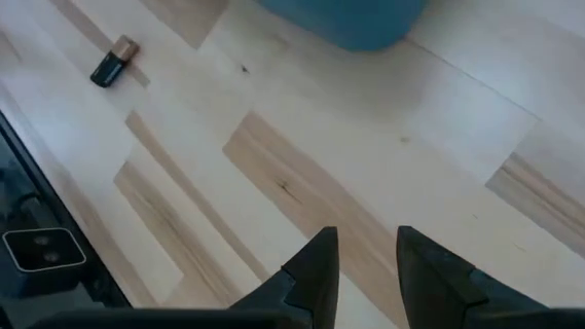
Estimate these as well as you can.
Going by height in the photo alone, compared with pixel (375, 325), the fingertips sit higher.
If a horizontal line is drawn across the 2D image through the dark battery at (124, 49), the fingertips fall below it.
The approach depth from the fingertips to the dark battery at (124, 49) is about 206 millimetres.
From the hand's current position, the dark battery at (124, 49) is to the left.
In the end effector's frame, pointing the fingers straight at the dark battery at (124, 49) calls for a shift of 186 millimetres left and 66 millimetres up.
